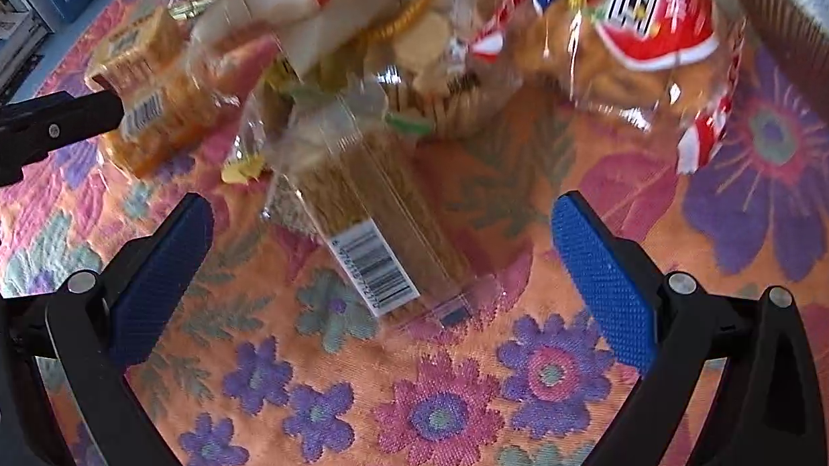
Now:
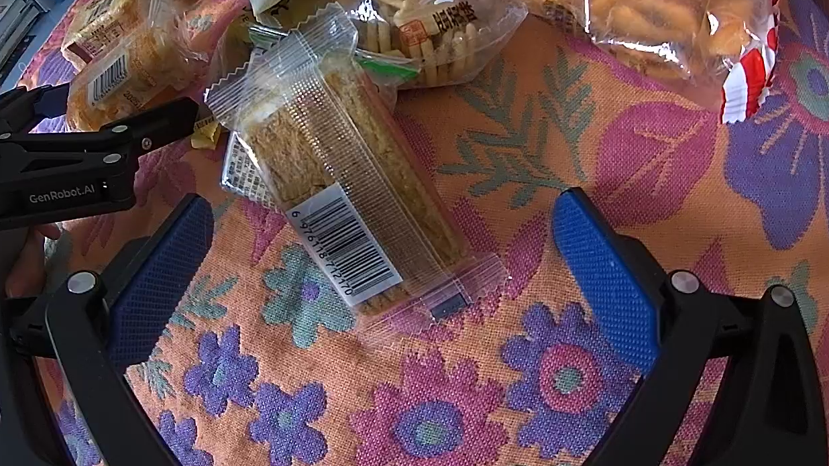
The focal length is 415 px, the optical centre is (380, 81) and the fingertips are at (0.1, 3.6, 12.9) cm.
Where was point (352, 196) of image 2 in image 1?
[382, 228]
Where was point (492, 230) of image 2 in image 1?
[490, 256]
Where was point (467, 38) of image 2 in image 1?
[472, 101]
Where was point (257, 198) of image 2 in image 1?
[295, 229]
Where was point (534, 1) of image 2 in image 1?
[529, 71]
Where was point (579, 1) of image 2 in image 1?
[565, 71]
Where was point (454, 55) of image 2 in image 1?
[461, 115]
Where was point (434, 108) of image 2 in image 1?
[443, 157]
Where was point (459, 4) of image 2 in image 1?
[467, 73]
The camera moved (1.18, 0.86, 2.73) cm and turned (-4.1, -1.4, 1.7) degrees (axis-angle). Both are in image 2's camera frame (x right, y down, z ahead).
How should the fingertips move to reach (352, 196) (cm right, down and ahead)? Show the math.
In image 1: (382, 228)
Lens distortion: small
With the camera's turn undone = (382, 228) rotated by (4.1, 1.4, -1.7) degrees = (396, 195)
Shift in x = 396 - 352 = 44 px
Pixels from centre = 396 - 380 = 16 px
Depth = (focal length * move right - pixels from centre * move ahead) / shift = (415 * 1.18 - 16 * 2.73) / 44 = (489.7 - 43.68) / 44 = 446.02 / 44 = 10.1 cm
Right of the camera = (x - centre x) * depth / focal length = (352 - 380) * 10.1 / 415 = -0.7 cm
Down from the camera = (y - centre y) * depth / focal length = (196 - 81) * 10.1 / 415 = 2.8 cm
Offset = (right, down, depth) - fingertips = (-0.7, 2.8, 10.1) - (0.1, 3.6, 12.9) = (-0.8, -0.8, -2.8) cm
Between the fingers? maybe
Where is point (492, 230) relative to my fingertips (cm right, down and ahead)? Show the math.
In image 1: (490, 256)
Lens distortion: too large to triangulate
Estimated depth: about 11.1 cm
Right of the camera: about 3.3 cm
Down from the camera: about 4.3 cm
Offset = (right, down, depth) - fingertips = (3.3, 4.3, 11.1) - (0.1, 3.6, 12.9) = (3.2, 0.7, -1.8) cm
Between the fingers? maybe
